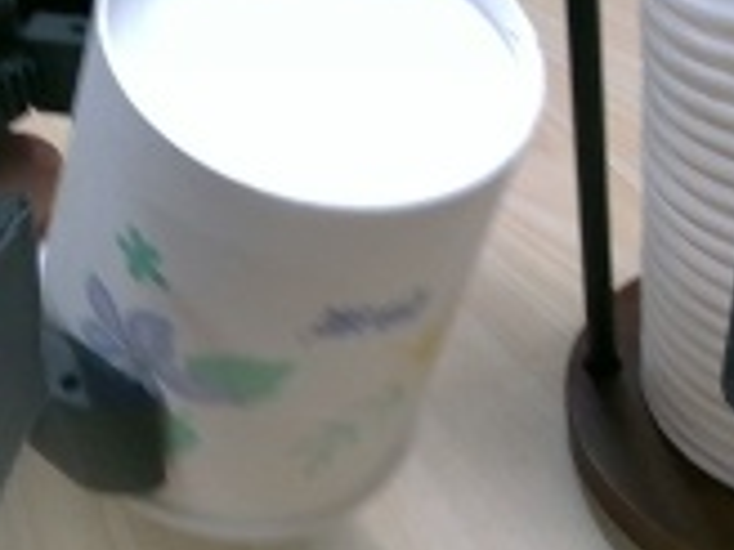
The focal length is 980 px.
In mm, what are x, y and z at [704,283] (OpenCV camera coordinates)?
(60, 1, 180)

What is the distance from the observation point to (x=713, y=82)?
6.06 inches

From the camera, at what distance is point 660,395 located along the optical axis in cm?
21.1

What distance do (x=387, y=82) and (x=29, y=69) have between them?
105 millimetres

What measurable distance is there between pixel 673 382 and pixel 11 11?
15.4 cm

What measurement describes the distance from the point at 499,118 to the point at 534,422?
0.437 ft

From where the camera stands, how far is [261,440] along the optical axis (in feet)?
0.445

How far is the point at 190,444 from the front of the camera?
138 mm

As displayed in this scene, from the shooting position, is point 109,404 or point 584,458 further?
point 584,458

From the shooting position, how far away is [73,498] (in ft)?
0.789

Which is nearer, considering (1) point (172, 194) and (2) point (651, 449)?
(1) point (172, 194)

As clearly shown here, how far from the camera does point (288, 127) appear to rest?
0.362ft

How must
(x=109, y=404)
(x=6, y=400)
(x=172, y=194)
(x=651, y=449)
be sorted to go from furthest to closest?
(x=651, y=449) → (x=109, y=404) → (x=172, y=194) → (x=6, y=400)

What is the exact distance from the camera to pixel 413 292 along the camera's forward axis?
0.122 m

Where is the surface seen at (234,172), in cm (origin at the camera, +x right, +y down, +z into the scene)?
(-1.4, -1.1, 10.4)

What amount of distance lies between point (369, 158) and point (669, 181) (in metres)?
0.087

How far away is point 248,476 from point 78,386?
0.027m

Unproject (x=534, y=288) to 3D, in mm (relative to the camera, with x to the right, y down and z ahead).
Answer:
(46, 3, 275)

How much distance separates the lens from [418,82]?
118mm

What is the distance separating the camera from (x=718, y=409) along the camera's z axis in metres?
0.192

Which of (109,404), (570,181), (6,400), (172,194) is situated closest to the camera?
(6,400)

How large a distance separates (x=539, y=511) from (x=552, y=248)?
9.3cm

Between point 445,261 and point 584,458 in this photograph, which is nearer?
point 445,261
